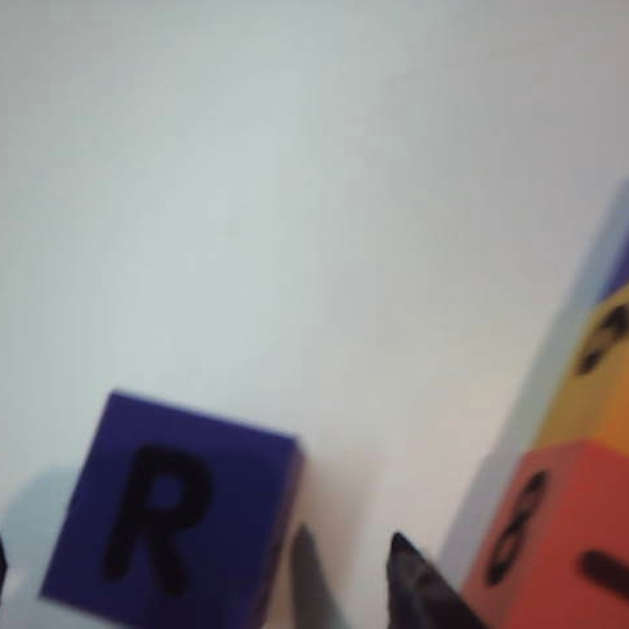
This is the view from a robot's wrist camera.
- Rotate this picture by 180°. Which side is the yellow block @ 607,400 on relative to the blue block @ 173,531, right or left? Return JSON.
- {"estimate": "left"}
- Of the two ends of the x-interval covering the blue block @ 173,531 and the yellow block @ 607,400, which, right or left, is set by the blue block @ 173,531? Return JSON.
- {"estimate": "left"}
